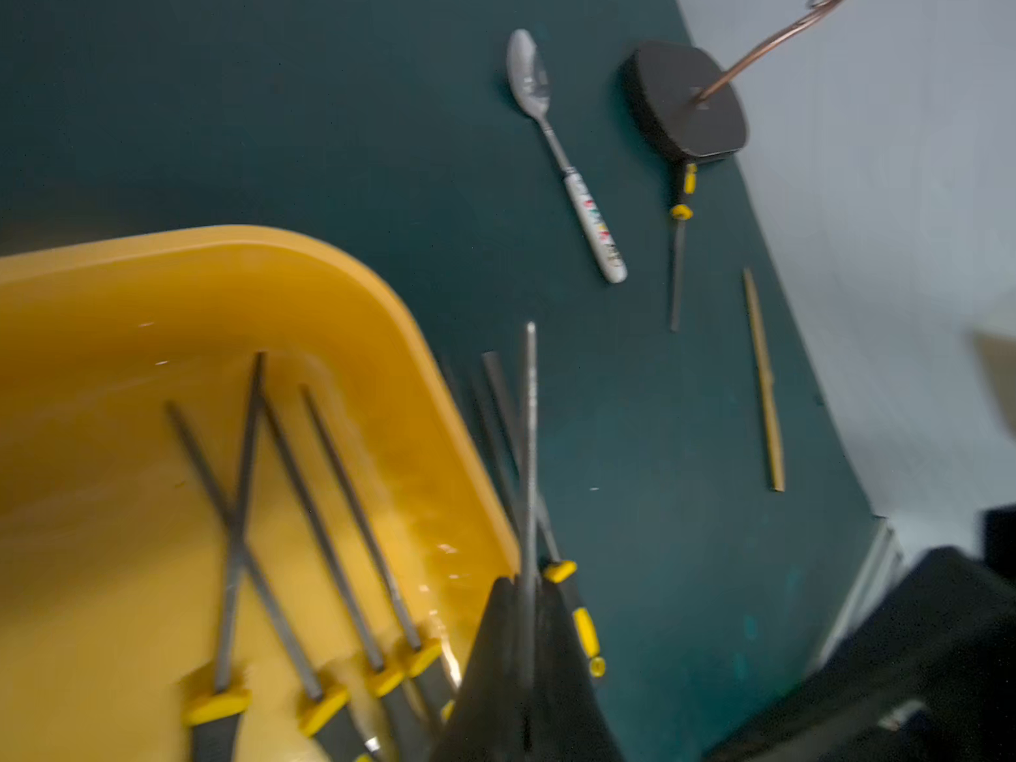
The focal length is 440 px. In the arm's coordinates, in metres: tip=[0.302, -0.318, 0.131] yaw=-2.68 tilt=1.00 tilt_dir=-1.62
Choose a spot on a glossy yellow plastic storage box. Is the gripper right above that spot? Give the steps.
Glossy yellow plastic storage box: pixel (67, 540)
Spot straight below the gripper: (363, 574)
Offset right in the image ≈ -0.093 m
Offset up in the image ≈ 0.013 m
Image right, in the arm's axes = (cos(yaw), sin(yaw)) = (cos(-2.68), sin(-2.68)) = (-0.895, -0.445)
Image up, in the arm's axes = (-sin(yaw), cos(yaw)) = (0.445, -0.895)
Move = offset right × image right + offset up × image up = -0.093 × (-0.895, -0.445) + 0.013 × (0.445, -0.895) = (0.089, 0.030) m
Goal = tip + move = (0.302, -0.318) + (0.089, 0.030) = (0.391, -0.288) m
Distance to move = √(0.089² + 0.030²) = 0.094 m
Lined up (within 0.02 m)? 0.094 ≥ 0.02, so no
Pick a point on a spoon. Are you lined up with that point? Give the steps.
Spoon: pixel (528, 78)
Spot straight below the gripper: (363, 574)
Offset right in the image ≈ 0.075 m
Offset up in the image ≈ 0.302 m
Image right, in the arm's axes = (cos(yaw), sin(yaw)) = (cos(-2.68), sin(-2.68)) = (-0.895, -0.445)
Image up, in the arm's axes = (-sin(yaw), cos(yaw)) = (0.445, -0.895)
Move = offset right × image right + offset up × image up = 0.075 × (-0.895, -0.445) + 0.302 × (0.445, -0.895) = (0.067, -0.304) m
Goal = tip + move = (0.302, -0.318) + (0.067, -0.304) = (0.369, -0.622) m
Distance to move = √(0.067² + (-0.304)²) = 0.311 m
Lined up (within 0.02 m)? 0.311 ≥ 0.02, so no
